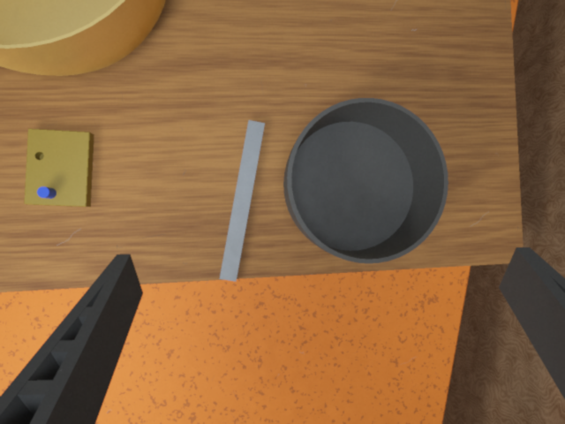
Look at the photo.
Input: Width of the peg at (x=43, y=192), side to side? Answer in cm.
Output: Approximately 0.9 cm
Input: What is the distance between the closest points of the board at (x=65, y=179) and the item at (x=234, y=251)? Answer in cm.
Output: Approximately 12.0 cm
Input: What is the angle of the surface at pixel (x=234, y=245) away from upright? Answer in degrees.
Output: Approximately 90 deg
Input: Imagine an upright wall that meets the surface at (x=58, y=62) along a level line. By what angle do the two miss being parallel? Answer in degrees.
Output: Approximately 4 deg
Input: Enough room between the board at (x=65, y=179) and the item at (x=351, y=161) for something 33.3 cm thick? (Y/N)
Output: N
